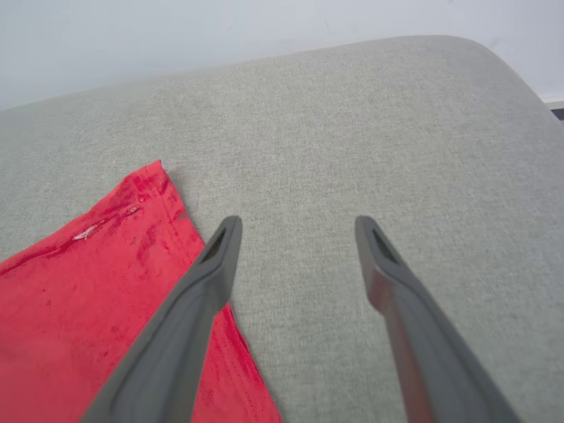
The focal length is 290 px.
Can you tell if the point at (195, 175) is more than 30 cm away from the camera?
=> No.
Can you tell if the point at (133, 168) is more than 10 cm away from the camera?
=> Yes.
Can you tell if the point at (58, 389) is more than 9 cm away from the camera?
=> Yes.
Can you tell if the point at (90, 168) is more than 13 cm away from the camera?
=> Yes.
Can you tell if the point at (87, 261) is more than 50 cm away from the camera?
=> No.
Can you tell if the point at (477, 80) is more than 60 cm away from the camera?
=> No.
